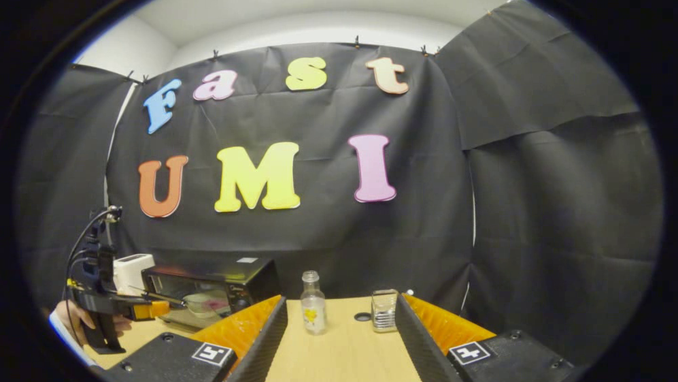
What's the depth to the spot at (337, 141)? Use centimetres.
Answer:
Approx. 87.1cm.
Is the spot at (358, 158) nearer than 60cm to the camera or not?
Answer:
No.
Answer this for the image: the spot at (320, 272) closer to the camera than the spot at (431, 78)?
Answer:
Yes.
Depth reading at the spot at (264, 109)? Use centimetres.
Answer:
Approx. 88.4cm.
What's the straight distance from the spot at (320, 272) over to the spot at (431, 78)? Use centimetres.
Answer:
Approx. 122.3cm.
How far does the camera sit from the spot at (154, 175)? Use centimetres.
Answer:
Approx. 77.0cm.
